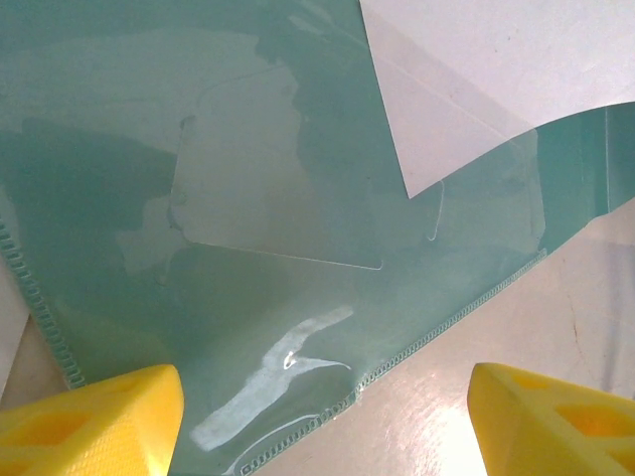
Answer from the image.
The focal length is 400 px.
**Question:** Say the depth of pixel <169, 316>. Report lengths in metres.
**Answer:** 0.102 metres

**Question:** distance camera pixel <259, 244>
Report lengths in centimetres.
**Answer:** 11.3 centimetres

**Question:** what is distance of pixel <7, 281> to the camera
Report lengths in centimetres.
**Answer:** 8.2 centimetres

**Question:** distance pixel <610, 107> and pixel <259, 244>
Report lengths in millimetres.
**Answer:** 214 millimetres

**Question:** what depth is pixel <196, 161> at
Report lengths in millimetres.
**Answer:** 100 millimetres

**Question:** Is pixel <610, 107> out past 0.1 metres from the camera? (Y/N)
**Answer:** Y

